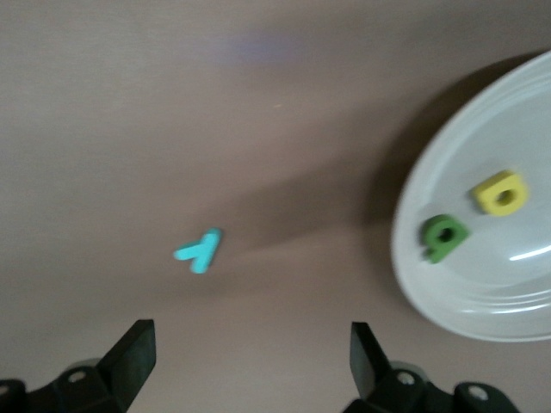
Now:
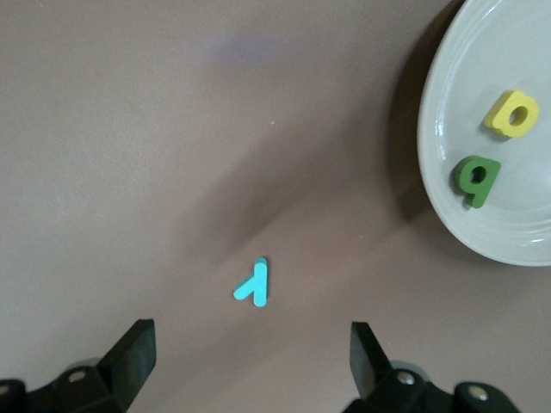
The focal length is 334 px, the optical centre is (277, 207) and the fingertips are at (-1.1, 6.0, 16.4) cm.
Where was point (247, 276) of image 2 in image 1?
[195, 241]
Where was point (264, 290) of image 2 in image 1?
[207, 259]
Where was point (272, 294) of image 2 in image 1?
[213, 266]
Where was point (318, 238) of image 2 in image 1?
[277, 232]
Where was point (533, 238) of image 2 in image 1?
[466, 308]
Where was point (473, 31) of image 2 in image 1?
[504, 101]
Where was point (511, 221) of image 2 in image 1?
[454, 286]
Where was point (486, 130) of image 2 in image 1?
[472, 198]
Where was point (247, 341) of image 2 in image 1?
[172, 298]
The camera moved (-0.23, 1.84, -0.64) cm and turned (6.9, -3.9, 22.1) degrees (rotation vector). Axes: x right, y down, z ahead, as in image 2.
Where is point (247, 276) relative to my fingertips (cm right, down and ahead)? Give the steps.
In image 1: (195, 241)
Lens distortion: small
Without the rotation = (195, 241) rotated by (-6.9, 3.9, -22.1) degrees = (243, 305)
Disparity in y = 305 − 276 = 29 px
Pixels from centre = 305 − 207 = 98 px
Depth = (focal length × move down − pixels from centre × move ahead) ÷ disparity = (334 × 1.84 − 98 × (-0.64)) ÷ 29 = (614.56 − (-62.72)) ÷ 29 = 677.28 ÷ 29 = 23.4 cm
Right of the camera = (x − centre x) × depth ÷ focal length = (247 − 277) × 23.4 ÷ 334 = -2.1 cm
Down from the camera = (y − centre y) × depth ÷ focal length = (276 − 207) × 23.4 ÷ 334 = 4.8 cm
From the fingertips = (right, down, depth) − fingertips = (-2.1, 4.8, 23.4) − (-1.1, 6.0, 16.4) = (-1.0, -1.2, 7.0) cm
Between the fingers? no
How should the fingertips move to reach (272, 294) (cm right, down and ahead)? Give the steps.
In image 1: (213, 266)
Lens distortion: small
Without the rotation = (213, 266) rotated by (-6.9, 3.9, -22.1) degrees = (269, 323)
Disparity in y = 323 − 294 = 29 px
Pixels from centre = 323 − 207 = 116 px
Depth = (focal length × move down − pixels from centre × move ahead) ÷ disparity = (334 × 1.84 − 116 × (-0.64)) ÷ 29 = (614.56 − (-74.24)) ÷ 29 = 688.8 ÷ 29 = 23.8 cm
Right of the camera = (x − centre x) × depth ÷ focal length = (272 − 277) × 23.8 ÷ 334 = -0.4 cm
Down from the camera = (y − centre y) × depth ÷ focal length = (294 − 207) × 23.8 ÷ 334 = 6.2 cm
From the fingertips = (right, down, depth) − fingertips = (-0.4, 6.2, 23.8) − (-1.1, 6.0, 16.4) = (0.7, 0.2, 7.4) cm
Between the fingers? no
